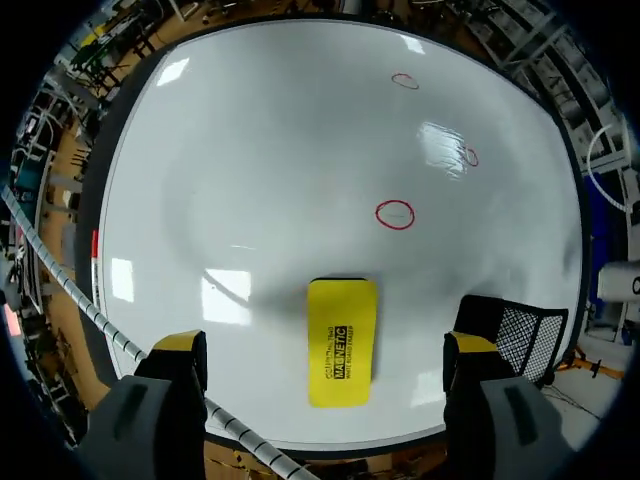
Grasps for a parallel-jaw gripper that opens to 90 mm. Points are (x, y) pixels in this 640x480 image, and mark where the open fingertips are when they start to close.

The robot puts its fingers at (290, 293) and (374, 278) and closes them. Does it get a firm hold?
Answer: No

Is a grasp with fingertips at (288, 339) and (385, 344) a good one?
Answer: Yes

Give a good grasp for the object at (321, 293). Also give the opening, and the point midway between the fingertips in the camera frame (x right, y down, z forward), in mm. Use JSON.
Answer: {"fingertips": [[294, 342], [379, 341]], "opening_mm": 70, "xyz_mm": [10, 80, 158]}

